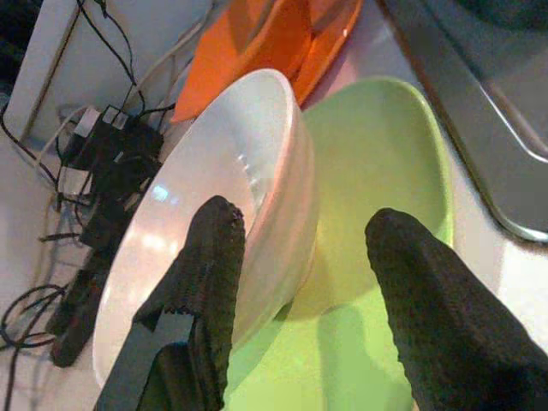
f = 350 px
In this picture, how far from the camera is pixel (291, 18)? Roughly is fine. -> ~0.25 meters.
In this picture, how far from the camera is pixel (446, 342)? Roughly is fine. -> ~0.06 meters.
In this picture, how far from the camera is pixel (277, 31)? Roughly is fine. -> ~0.24 meters.
